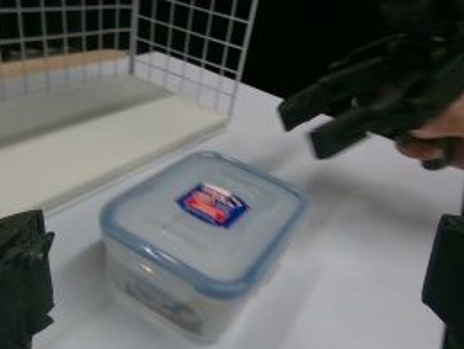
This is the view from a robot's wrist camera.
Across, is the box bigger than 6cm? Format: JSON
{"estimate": true}
